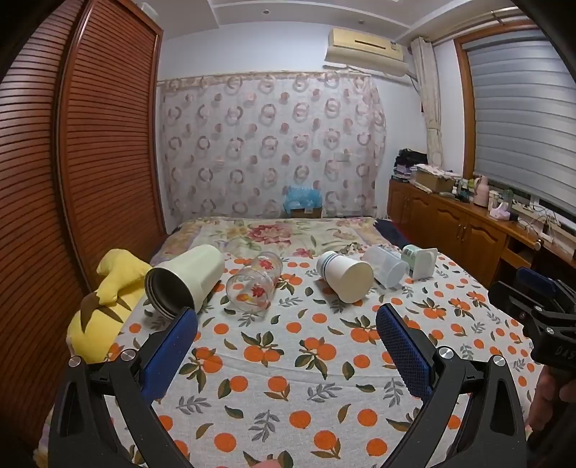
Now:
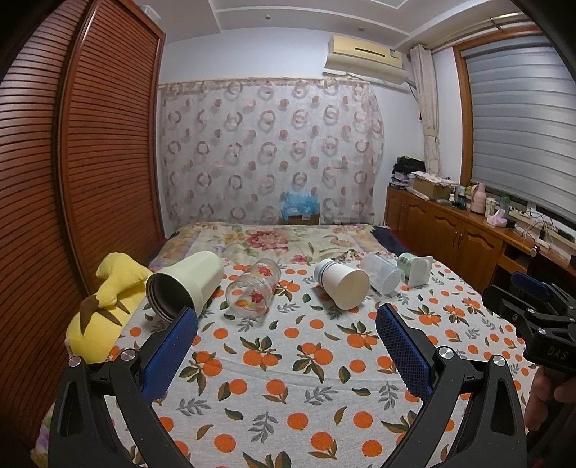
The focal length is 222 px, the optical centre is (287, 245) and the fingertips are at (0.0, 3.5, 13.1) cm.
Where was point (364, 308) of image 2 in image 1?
[368, 301]
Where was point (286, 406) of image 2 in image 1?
[289, 404]
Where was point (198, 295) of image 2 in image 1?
[198, 290]
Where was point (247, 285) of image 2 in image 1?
[248, 279]
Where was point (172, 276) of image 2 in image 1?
[171, 271]
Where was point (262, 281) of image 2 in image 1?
[264, 274]
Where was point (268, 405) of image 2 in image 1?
[269, 403]
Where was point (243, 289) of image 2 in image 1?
[244, 283]
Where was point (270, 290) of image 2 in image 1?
[272, 283]
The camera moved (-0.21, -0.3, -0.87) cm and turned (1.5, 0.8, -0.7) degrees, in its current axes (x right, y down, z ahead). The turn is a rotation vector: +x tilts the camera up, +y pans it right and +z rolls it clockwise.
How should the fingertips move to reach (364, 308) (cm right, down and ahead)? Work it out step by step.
In image 1: (368, 301)
Lens distortion: small
With the camera's turn undone = (368, 301) rotated by (-1.5, -0.8, 0.7) degrees = (364, 308)
Disparity in x = 364 - 364 = 0 px, too small to triangulate
Estimated depth ≈ 34.5 cm
Right of the camera ≈ 12.8 cm
Down from the camera ≈ 10.7 cm
From the fingertips = (right, down, depth) - fingertips = (12.8, 10.7, 34.5) - (0.0, 3.5, 13.1) = (12.8, 7.2, 21.4) cm
Between the fingers? no
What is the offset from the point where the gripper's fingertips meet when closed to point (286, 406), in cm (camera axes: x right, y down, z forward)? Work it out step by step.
In image 1: (289, 404)
Lens distortion: too large to triangulate
Estimated depth ≈ 18.8 cm
Right of the camera ≈ -0.1 cm
Down from the camera ≈ 17.0 cm
From the fingertips = (right, down, depth) - fingertips = (-0.1, 17.0, 18.8) - (0.0, 3.5, 13.1) = (-0.1, 13.5, 5.7) cm
Between the fingers? no
